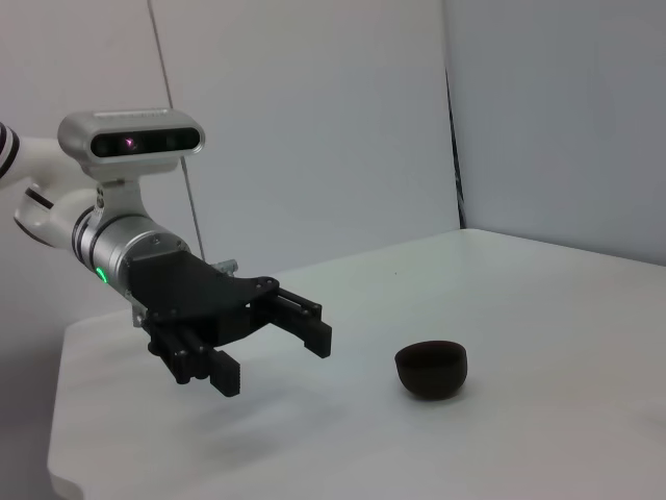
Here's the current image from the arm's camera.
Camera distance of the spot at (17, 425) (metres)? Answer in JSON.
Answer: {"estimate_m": 0.80}
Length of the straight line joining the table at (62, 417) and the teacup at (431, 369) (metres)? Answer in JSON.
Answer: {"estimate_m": 0.31}
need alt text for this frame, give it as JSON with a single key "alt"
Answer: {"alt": "Robot arm with a black two-finger gripper beside a small dark cup on a white table"}
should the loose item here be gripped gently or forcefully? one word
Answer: Gently
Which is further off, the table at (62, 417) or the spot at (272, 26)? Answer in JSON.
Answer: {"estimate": "spot at (272, 26)"}
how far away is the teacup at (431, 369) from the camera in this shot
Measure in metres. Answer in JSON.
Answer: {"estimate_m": 0.45}
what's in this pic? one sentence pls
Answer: A white and silver robot arm with a camera on top and a black gripper reaches over a white table, with a small dark round cup or bowl sitting to its right.
